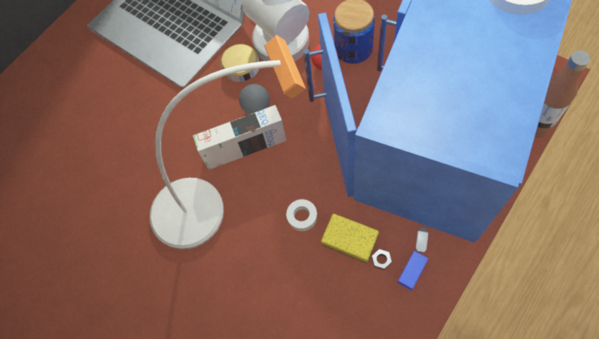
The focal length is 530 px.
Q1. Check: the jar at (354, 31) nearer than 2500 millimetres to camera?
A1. Yes

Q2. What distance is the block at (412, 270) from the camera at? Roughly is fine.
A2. The camera is 973 millimetres from the block at (412, 270).

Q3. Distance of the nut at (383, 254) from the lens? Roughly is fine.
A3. Maybe 995 millimetres.

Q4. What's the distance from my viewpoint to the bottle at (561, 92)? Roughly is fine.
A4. The camera is 940 millimetres from the bottle at (561, 92).

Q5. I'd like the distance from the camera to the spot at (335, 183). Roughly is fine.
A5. 1075 millimetres from the camera.

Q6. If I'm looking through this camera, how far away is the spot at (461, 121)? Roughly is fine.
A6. Around 797 millimetres.

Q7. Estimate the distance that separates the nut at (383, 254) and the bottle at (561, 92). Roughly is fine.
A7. I get 434 millimetres.

